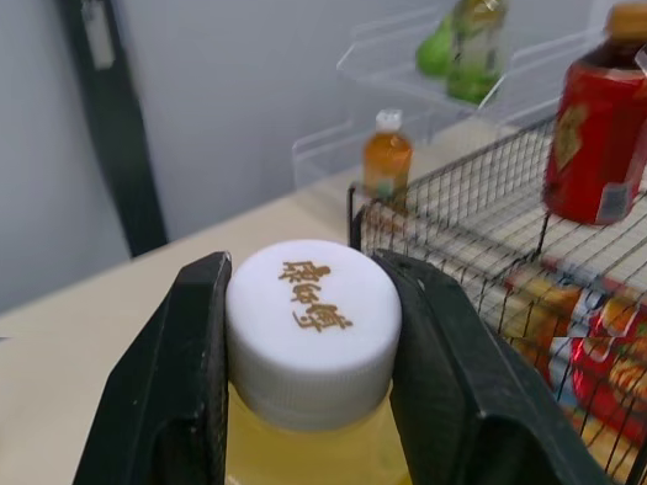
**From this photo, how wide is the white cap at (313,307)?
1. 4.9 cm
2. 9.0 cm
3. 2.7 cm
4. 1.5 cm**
3.

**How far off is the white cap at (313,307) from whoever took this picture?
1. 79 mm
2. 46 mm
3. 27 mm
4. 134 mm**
1.

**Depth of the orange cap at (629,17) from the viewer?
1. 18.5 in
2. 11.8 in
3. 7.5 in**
2.

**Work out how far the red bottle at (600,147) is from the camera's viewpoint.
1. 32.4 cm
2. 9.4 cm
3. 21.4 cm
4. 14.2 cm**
1.

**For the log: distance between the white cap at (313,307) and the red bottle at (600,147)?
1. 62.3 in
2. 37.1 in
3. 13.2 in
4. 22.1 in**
3.

